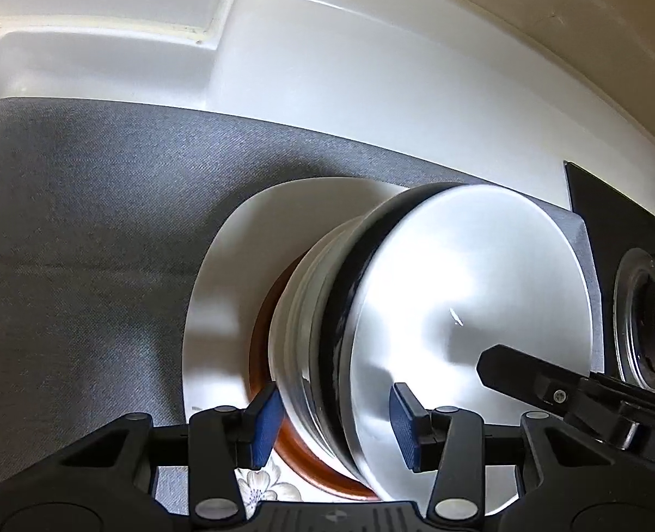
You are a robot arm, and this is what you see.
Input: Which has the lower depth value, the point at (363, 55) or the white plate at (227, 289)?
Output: The white plate at (227, 289)
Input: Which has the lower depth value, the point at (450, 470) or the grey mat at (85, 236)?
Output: The point at (450, 470)
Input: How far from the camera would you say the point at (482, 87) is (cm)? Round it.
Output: 35 cm
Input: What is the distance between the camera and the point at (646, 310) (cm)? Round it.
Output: 35 cm
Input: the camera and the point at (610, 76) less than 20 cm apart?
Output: No
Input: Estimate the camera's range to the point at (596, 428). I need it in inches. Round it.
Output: 5 in
